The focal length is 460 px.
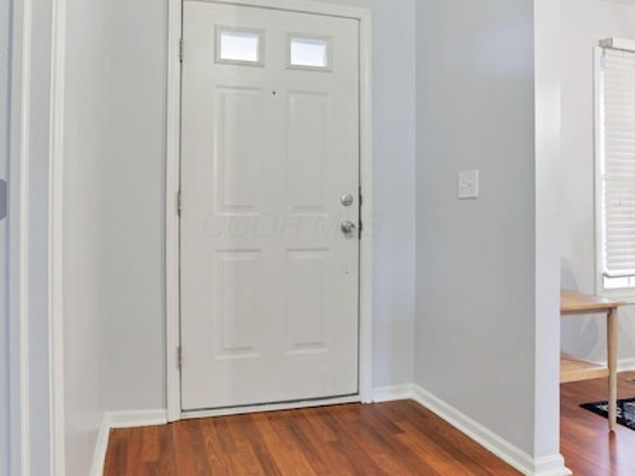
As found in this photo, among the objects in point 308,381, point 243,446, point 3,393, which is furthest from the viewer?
point 308,381

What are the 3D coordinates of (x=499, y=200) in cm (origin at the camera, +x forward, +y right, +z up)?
(204, 78, 16)

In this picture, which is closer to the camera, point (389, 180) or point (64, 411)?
point (64, 411)

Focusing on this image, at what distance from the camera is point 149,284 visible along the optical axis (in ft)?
7.30

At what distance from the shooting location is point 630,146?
317 cm

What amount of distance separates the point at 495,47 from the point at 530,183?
636mm

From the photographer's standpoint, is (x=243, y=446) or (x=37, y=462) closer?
(x=37, y=462)

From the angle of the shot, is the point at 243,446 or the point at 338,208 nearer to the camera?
the point at 243,446

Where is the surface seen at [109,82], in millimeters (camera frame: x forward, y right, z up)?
(2121, -984, 735)

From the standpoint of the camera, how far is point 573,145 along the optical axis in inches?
120

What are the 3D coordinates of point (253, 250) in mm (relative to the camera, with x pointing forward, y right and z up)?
(2369, -334, -61)

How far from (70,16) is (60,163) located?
1.47 feet

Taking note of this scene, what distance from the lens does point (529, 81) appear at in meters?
1.86

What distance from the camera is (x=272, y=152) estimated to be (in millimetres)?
2369

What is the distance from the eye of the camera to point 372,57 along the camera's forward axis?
2528 millimetres

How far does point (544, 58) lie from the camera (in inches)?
72.6

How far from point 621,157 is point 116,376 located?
3.32 metres

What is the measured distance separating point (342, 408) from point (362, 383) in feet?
0.57

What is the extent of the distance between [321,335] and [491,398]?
33.7 inches

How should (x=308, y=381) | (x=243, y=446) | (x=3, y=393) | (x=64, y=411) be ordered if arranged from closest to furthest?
1. (x=3, y=393)
2. (x=64, y=411)
3. (x=243, y=446)
4. (x=308, y=381)

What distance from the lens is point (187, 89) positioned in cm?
223

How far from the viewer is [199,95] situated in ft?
7.38

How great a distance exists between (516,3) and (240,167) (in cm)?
141
